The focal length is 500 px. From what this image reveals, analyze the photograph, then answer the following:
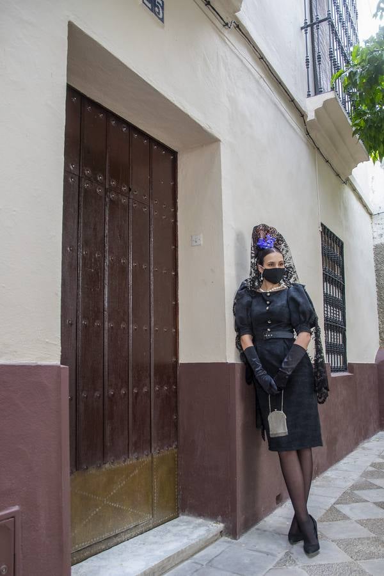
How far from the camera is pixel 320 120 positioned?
216 inches

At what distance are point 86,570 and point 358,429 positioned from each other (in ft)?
16.0

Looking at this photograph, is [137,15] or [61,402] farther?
[137,15]

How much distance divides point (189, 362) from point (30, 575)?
1.80 metres

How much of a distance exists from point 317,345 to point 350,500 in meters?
1.58

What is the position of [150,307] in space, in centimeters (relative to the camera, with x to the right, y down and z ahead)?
(-27, 12, 322)

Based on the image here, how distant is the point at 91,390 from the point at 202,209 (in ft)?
4.88

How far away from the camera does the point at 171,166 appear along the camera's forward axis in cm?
365

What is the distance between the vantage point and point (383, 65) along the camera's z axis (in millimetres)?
4820

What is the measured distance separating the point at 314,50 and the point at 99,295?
4.54m

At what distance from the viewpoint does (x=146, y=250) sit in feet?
10.7

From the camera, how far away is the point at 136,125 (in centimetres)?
326

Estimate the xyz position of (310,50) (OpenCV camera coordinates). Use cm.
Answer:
(137, -275, 584)

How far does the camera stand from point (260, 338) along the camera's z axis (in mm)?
3256

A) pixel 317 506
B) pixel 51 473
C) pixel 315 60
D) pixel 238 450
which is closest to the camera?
pixel 51 473

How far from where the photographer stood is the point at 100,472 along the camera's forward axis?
2.72 metres

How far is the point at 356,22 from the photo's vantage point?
775cm

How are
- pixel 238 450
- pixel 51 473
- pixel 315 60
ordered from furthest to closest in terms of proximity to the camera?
1. pixel 315 60
2. pixel 238 450
3. pixel 51 473

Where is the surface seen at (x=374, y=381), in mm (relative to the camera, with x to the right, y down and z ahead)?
(2797, 1441, 7746)

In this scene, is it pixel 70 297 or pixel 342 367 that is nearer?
pixel 70 297

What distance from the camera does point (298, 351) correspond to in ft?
10.0

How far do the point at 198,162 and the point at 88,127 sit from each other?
948 millimetres
